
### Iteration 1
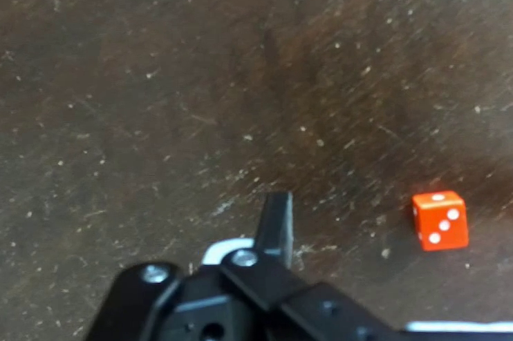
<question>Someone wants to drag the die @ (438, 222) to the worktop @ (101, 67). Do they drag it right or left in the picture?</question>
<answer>left</answer>
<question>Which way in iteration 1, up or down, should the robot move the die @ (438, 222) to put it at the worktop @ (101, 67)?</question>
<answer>up</answer>

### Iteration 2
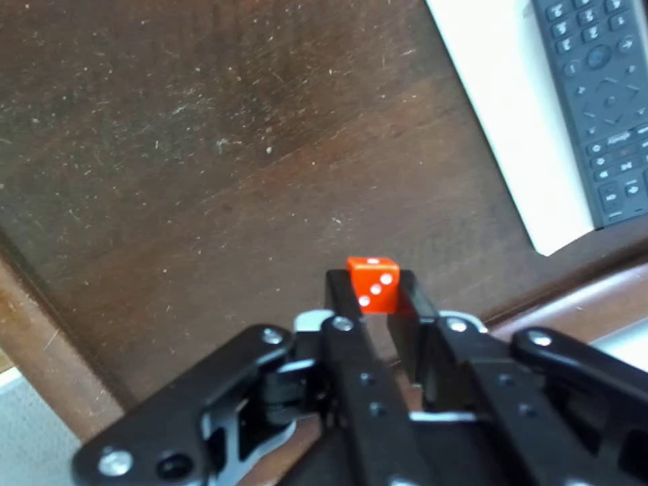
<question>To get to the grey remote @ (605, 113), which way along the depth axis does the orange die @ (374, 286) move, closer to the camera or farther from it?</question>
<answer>farther</answer>
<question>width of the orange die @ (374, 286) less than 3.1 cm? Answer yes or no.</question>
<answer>Yes</answer>
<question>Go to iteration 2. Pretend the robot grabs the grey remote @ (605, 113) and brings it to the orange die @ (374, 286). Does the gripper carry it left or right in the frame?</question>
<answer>left</answer>
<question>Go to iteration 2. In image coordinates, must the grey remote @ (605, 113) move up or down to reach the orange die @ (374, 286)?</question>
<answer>down</answer>
